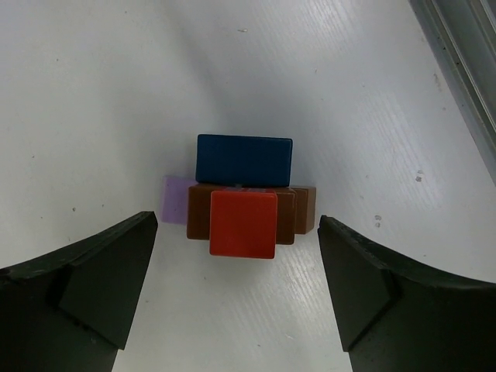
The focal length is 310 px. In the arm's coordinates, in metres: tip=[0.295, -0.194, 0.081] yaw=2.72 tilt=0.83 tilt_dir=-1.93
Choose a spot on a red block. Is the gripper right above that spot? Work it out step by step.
Red block: at (242, 224)
Where the gripper would land: (235, 222)
Offset right in the picture ≈ 0.005 m
Offset up in the picture ≈ 0.001 m
Picture right, in the arm's axes = (cos(yaw), sin(yaw)) = (cos(2.72), sin(2.72)) = (-0.912, 0.409)
Picture up, in the arm's axes = (-sin(yaw), cos(yaw)) = (-0.409, -0.912)
Move = offset right · picture right + offset up · picture up = 0.005 · (-0.912, 0.409) + 0.001 · (-0.409, -0.912) = (-0.005, 0.001) m
Goal = tip + move = (0.295, -0.194) + (-0.005, 0.001) = (0.290, -0.193) m
Length of the move = √((-0.005)² + 0.001²) = 0.005 m
Lined up (within 0.02 m)? 0.005 < 0.02, so yes
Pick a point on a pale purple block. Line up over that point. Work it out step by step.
Pale purple block: at (176, 199)
Where the gripper would land: (235, 222)
Offset right in the picture ≈ -0.045 m
Offset up in the picture ≈ 0.007 m
Picture right, in the arm's axes = (cos(yaw), sin(yaw)) = (cos(2.72), sin(2.72)) = (-0.912, 0.409)
Picture up, in the arm's axes = (-sin(yaw), cos(yaw)) = (-0.409, -0.912)
Move = offset right · picture right + offset up · picture up = -0.045 · (-0.912, 0.409) + 0.007 · (-0.409, -0.912) = (0.038, -0.025) m
Goal = tip + move = (0.295, -0.194) + (0.038, -0.025) = (0.333, -0.219) m
Length of the move = √(0.038² + (-0.025)²) = 0.045 m
Already lined up (within 0.02 m)? 0.045 ≥ 0.02, so no
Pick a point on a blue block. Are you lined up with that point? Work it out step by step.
Blue block: at (244, 160)
Where the gripper would land: (235, 222)
Offset right in the picture ≈ 0.000 m
Offset up in the picture ≈ 0.033 m
Picture right, in the arm's axes = (cos(yaw), sin(yaw)) = (cos(2.72), sin(2.72)) = (-0.912, 0.409)
Picture up, in the arm's axes = (-sin(yaw), cos(yaw)) = (-0.409, -0.912)
Move = offset right · picture right + offset up · picture up = 0.000 · (-0.912, 0.409) + 0.033 · (-0.409, -0.912) = (-0.013, -0.030) m
Goal = tip + move = (0.295, -0.194) + (-0.013, -0.030) = (0.282, -0.224) m
Length of the move = √((-0.013)² + (-0.030)²) = 0.033 m
Lined up (within 0.02 m)? 0.033 ≥ 0.02, so no
